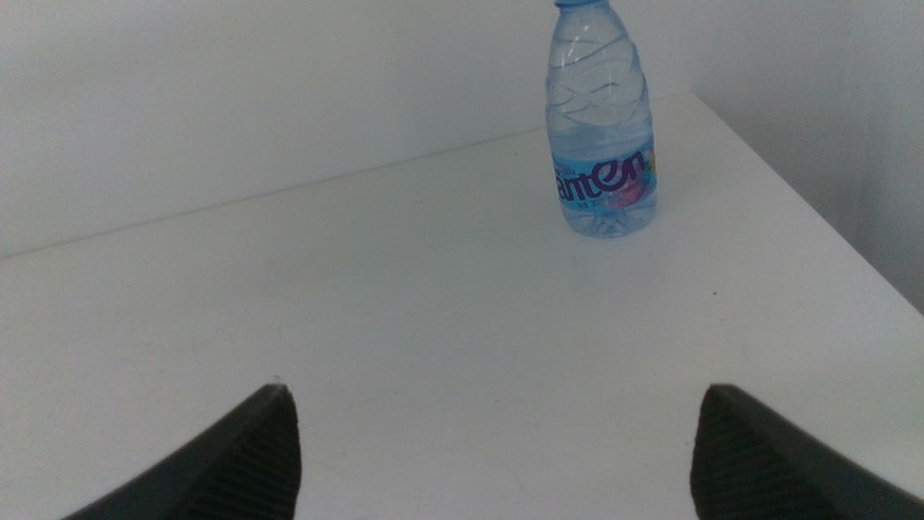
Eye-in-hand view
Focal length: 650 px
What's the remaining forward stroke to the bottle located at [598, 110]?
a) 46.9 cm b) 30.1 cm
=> b
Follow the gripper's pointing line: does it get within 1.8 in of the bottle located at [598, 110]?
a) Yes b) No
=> b
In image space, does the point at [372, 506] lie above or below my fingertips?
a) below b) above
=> a
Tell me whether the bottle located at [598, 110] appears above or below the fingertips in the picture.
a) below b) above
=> b
